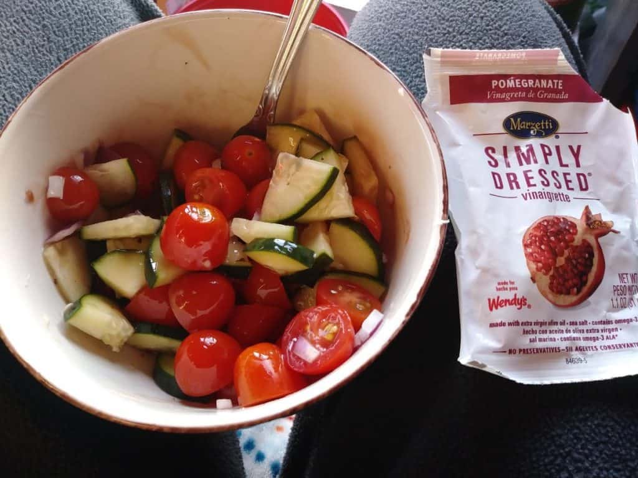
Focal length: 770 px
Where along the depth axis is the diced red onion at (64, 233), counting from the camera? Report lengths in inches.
10.6
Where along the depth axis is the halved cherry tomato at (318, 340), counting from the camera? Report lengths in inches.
9.7
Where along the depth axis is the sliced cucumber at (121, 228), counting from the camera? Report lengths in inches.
10.6
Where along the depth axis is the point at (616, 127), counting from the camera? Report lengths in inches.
11.6
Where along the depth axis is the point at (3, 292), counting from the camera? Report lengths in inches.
9.3
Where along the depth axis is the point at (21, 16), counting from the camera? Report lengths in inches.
12.2
